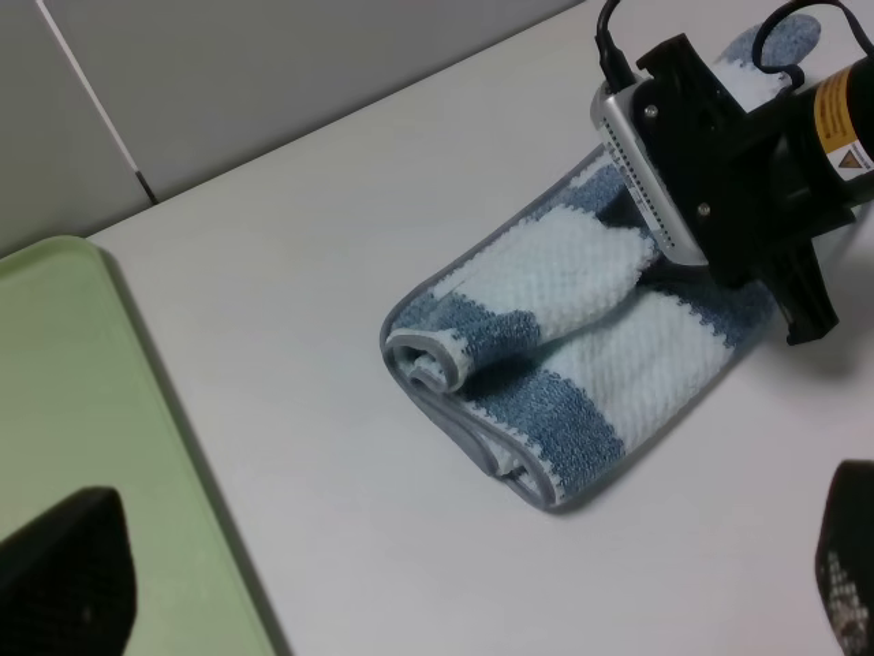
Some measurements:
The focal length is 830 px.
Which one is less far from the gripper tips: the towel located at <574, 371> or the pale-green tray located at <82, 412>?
The towel — that one's closer.

